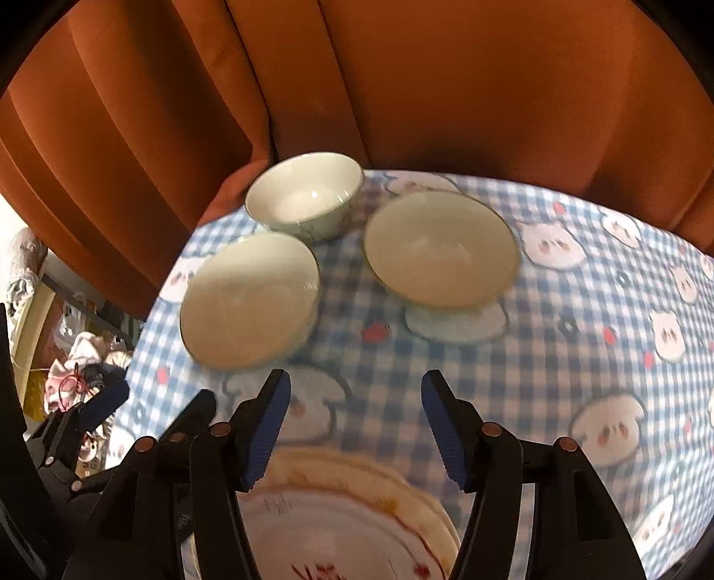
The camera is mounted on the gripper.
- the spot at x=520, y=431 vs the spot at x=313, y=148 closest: The spot at x=520, y=431.
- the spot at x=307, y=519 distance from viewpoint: 6 inches.
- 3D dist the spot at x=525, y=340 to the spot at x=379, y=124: 12 inches.
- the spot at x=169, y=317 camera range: 11 inches.
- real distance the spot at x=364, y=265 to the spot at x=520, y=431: 9 inches.
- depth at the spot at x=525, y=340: 9 inches.
